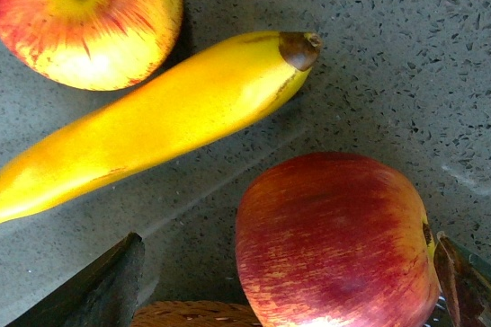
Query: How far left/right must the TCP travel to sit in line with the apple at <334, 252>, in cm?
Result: 1.5 right
